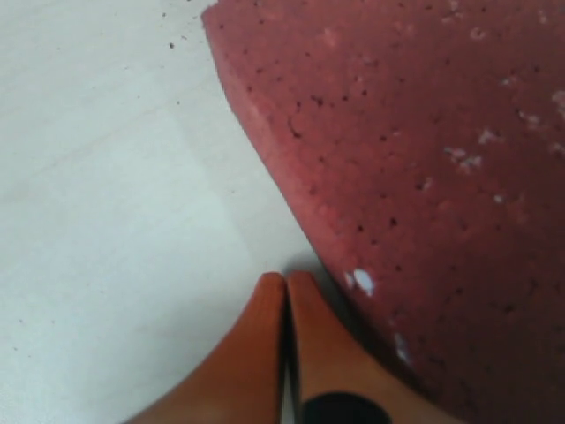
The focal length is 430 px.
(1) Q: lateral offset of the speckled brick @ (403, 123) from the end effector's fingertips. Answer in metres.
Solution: Right by 0.025 m.
